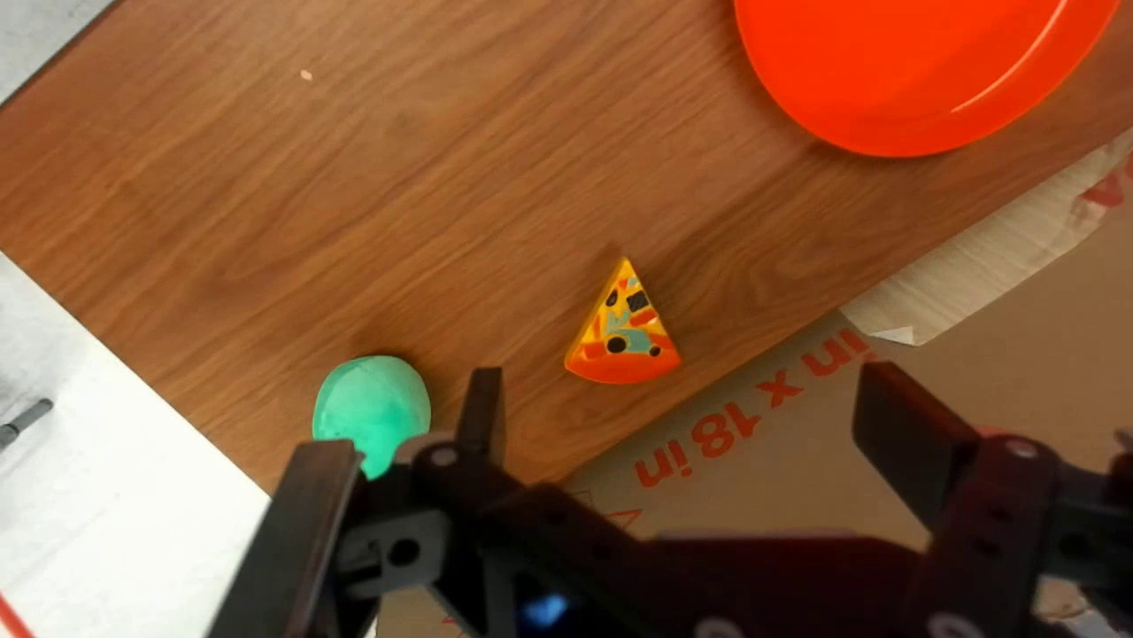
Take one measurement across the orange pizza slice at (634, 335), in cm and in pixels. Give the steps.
Real span ~ 5.6 cm
Edges: (593, 311), (679, 362)
Span in pixels = sqrt((679 - 593)**2 + (362 - 311)**2) = 100 px
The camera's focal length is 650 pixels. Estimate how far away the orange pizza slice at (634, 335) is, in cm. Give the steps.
Depth = focal length * real span / span in pixels = 650 * 5.6 / 100 = 36.4 cm
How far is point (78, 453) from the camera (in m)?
1.20
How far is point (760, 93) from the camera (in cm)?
32.2
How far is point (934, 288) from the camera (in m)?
0.36
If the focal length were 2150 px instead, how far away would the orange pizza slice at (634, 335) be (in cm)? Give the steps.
Depth = focal length * real span / span in pixels = 2150 * 5.6 / 100 = 120.4 cm
